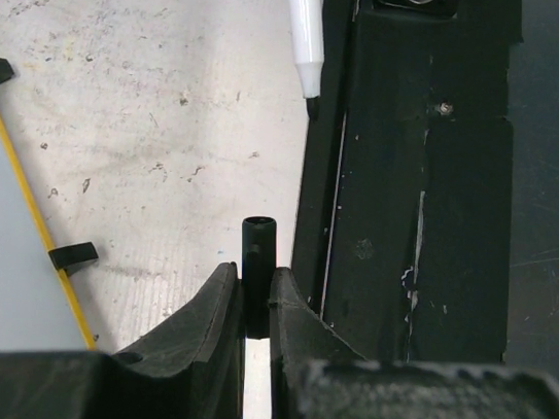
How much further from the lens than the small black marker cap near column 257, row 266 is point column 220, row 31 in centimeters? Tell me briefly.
Just about 22.0 cm.

